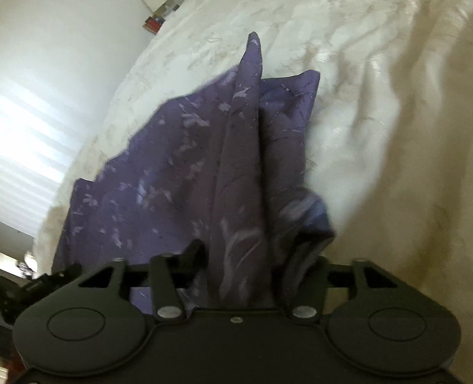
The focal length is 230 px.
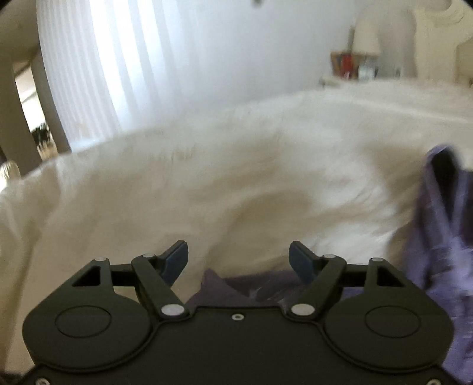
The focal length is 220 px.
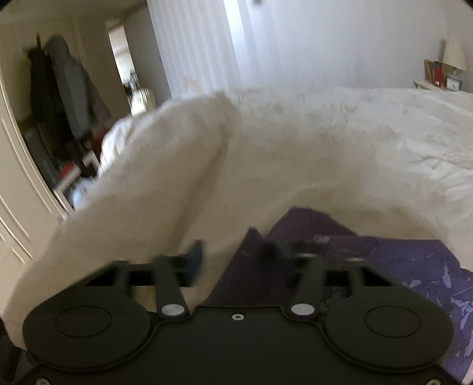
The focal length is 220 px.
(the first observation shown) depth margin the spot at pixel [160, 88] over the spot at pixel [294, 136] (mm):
308
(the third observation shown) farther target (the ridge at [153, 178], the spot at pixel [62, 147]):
spot at pixel [62, 147]
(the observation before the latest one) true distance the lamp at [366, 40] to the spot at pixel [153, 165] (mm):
1336
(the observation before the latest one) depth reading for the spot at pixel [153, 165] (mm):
354
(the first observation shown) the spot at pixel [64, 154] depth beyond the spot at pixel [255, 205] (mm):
1116
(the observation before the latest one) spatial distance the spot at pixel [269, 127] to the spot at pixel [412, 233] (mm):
313
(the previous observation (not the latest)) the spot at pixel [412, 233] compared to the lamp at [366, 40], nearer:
spot at pixel [412, 233]
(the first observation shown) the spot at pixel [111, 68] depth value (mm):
1295
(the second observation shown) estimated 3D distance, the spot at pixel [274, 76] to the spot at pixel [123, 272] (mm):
1249
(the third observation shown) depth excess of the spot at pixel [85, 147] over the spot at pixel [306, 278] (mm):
1341
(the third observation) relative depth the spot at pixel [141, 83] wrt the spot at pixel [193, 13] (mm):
1552
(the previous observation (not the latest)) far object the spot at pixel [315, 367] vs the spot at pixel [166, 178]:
spot at pixel [166, 178]
